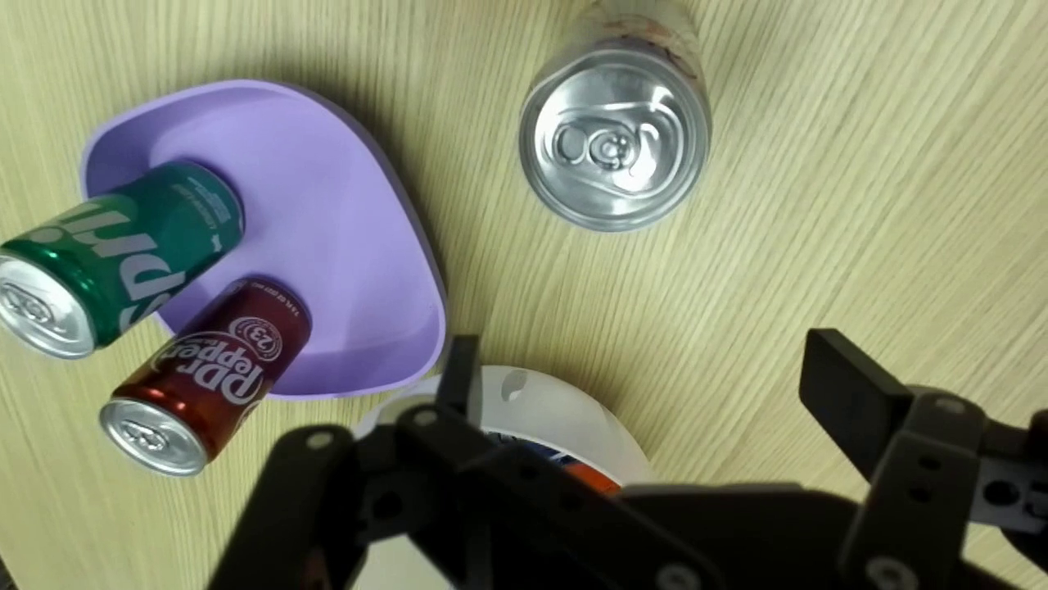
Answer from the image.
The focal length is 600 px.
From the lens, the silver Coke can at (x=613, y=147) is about 0.17 metres away.
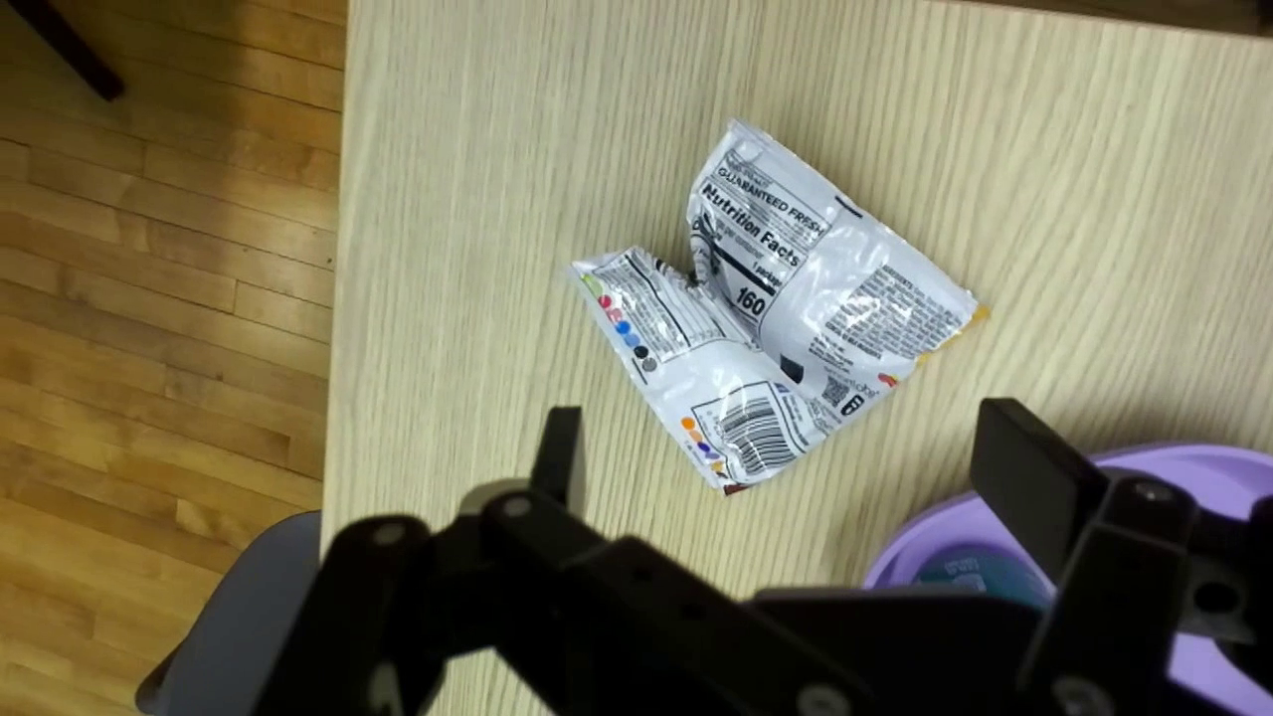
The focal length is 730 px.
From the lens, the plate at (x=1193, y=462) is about 0.28 metres away.
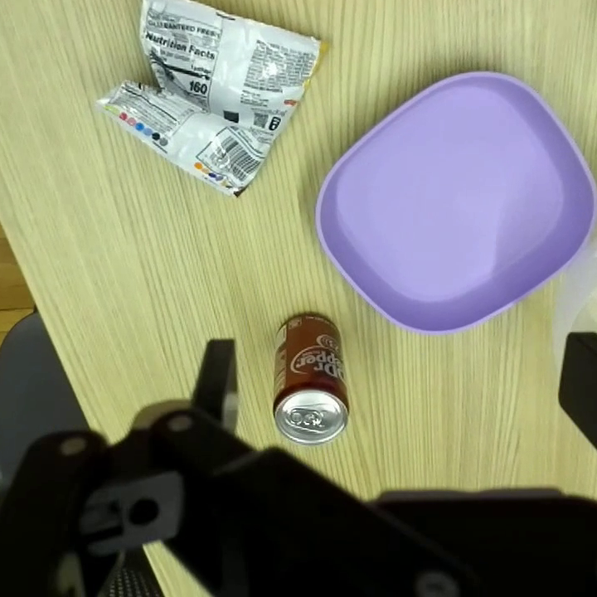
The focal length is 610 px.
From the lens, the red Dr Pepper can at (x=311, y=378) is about 0.44 metres away.
